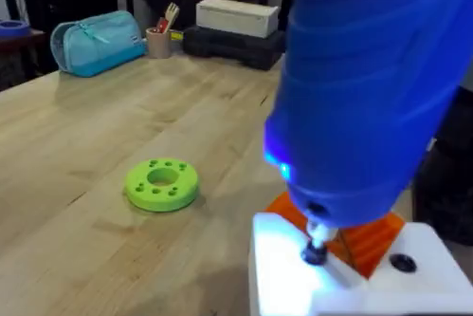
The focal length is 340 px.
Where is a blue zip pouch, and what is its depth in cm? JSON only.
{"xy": [95, 43], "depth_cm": 71.6}
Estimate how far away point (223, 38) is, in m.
0.86
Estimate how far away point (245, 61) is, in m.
0.86
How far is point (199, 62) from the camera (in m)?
0.86
